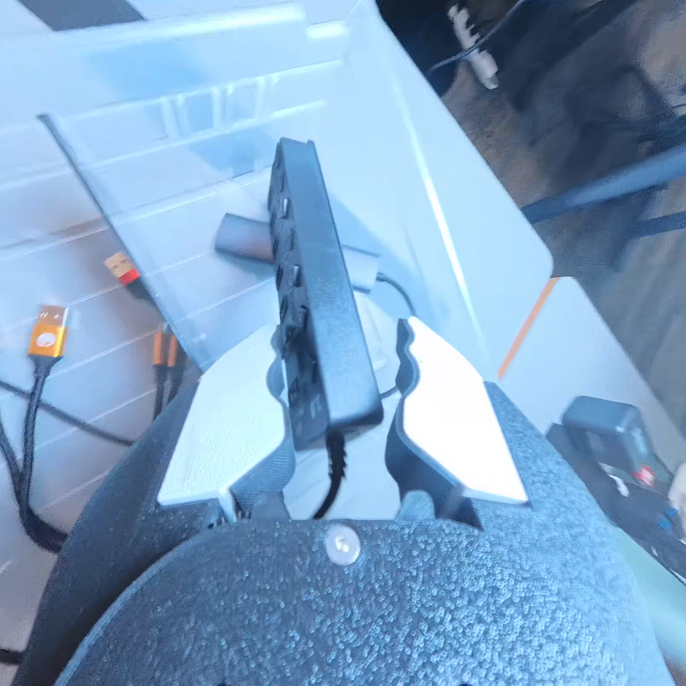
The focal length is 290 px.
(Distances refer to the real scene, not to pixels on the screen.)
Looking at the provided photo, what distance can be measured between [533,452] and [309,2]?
1.080 ft

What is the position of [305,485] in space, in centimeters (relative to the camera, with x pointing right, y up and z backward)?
(-3.2, -12.0, -24.2)

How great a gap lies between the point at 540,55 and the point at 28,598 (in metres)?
2.07

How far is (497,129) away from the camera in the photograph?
47.56 inches

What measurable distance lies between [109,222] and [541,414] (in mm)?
428

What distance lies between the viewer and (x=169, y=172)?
0.19 meters

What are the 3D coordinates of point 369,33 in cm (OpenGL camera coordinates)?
(2.2, 25.6, -23.8)

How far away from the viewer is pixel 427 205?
0.883ft

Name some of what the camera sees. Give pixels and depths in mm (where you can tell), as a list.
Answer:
- clear plastic bin [185,122]
- long black usb hub [319,297]: 122 mm
- grey adapter [243,237]: 193 mm

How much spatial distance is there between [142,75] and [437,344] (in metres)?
0.15

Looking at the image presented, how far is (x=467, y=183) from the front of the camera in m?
0.29

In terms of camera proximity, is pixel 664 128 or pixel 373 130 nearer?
pixel 373 130

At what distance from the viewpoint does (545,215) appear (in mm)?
345

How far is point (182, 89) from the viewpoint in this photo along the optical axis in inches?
4.72

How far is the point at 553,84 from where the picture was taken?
4.299 ft

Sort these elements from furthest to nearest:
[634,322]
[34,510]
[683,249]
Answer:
[683,249], [634,322], [34,510]

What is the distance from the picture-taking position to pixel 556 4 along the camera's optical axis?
1.22 m

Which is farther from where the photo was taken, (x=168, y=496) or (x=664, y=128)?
(x=664, y=128)
